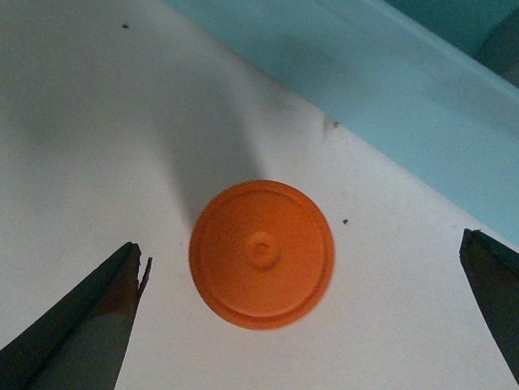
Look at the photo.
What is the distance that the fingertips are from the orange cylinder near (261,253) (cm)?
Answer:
2.5
